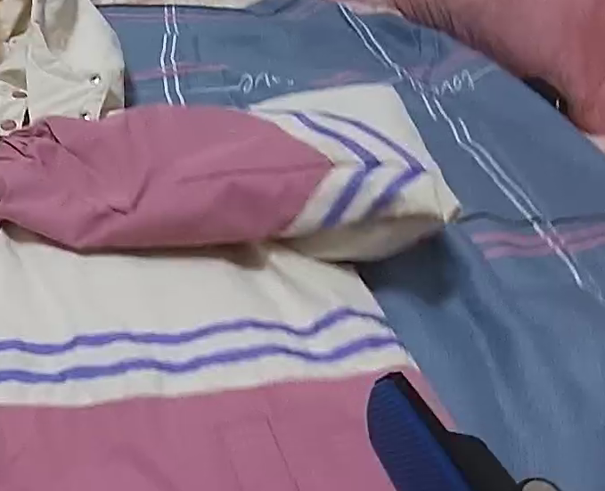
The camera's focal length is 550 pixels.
Q1. What's the depth to point [537, 302]?
A1. about 14.0 inches

Q2. Which of these is closer to the viewer: point [131, 351] or point [167, 236]?
A2. point [131, 351]

Q3. Give me the depth of point [290, 437].
A3. about 9.0 inches

Q4. Length of the straight line joining point [290, 437] and point [406, 197]?
A4. about 5.5 inches

Q5. I'm checking: point [494, 420] further than 20 inches from the camera? Return a boolean.
A5. false

Q6. How far away does point [278, 333] sit from the point where this was shot?
A6. about 11.0 inches

Q7. What's the depth of point [406, 197] in this frame?
A7. about 11.6 inches

